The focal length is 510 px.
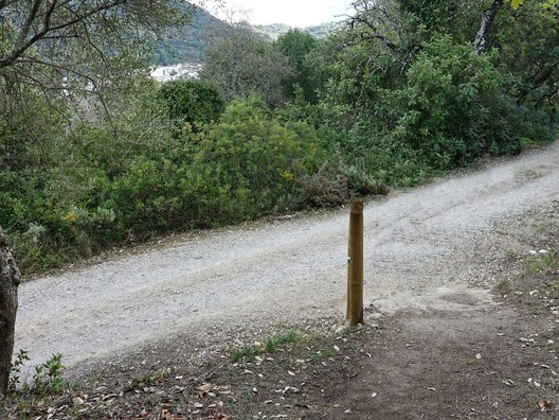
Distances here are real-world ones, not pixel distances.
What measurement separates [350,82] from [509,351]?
11578 mm

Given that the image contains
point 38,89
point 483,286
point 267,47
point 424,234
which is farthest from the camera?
point 267,47

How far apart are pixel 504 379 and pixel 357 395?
1.25 m

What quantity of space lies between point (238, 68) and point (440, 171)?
11668mm

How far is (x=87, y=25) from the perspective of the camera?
499cm

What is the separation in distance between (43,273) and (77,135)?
3.27m

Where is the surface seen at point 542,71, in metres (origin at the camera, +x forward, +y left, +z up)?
(17.46, -9.19, 4.82)

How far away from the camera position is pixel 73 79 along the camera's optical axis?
16.6 ft

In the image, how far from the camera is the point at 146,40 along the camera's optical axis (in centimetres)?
533

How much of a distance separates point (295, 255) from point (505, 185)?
6.37m

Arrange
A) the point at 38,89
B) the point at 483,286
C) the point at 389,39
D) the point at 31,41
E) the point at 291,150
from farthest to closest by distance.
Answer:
the point at 389,39
the point at 291,150
the point at 483,286
the point at 38,89
the point at 31,41

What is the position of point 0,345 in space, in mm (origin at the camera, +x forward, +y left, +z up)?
(4390, 2317, -1122)

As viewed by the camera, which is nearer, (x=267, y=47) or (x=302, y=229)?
(x=302, y=229)

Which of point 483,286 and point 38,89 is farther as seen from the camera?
point 483,286

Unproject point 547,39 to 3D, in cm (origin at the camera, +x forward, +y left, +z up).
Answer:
(1646, -885, 560)

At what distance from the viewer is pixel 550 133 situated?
1736 cm

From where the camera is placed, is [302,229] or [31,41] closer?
[31,41]

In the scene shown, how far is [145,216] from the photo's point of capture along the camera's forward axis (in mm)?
10140

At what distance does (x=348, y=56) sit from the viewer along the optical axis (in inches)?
595

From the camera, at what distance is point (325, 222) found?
1022cm

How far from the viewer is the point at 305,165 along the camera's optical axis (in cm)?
1160

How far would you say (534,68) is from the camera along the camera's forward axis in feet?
57.5

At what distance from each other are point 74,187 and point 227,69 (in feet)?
56.5
